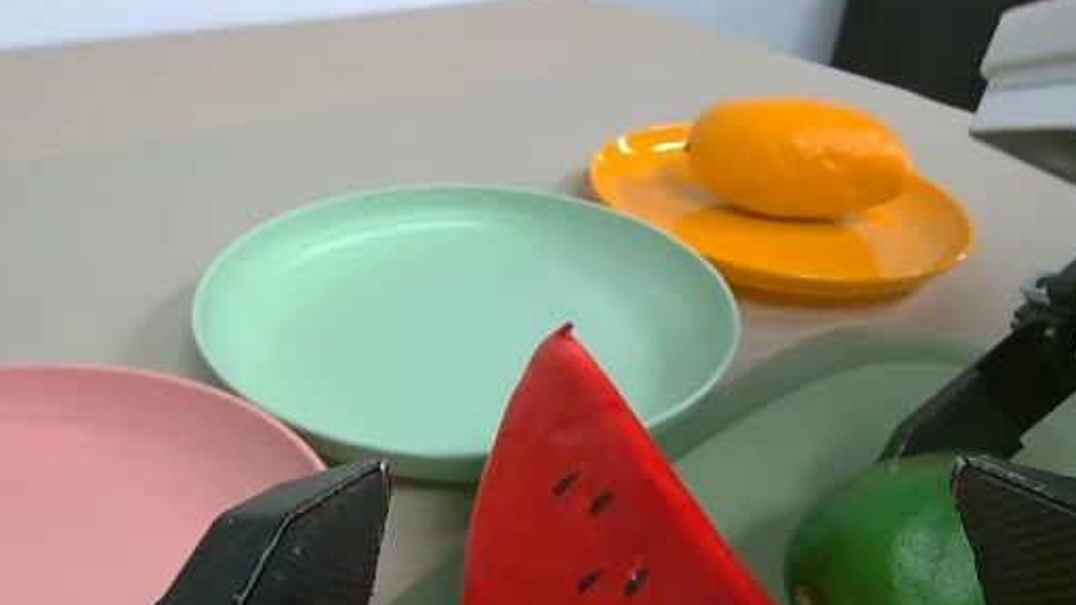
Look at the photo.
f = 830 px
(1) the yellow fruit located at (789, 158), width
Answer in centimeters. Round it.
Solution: 6 centimeters.
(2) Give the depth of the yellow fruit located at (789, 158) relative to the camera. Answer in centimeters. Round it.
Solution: 41 centimeters.
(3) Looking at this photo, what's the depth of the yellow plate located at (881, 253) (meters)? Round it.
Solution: 0.41 meters.
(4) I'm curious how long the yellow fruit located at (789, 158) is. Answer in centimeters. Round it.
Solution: 11 centimeters.
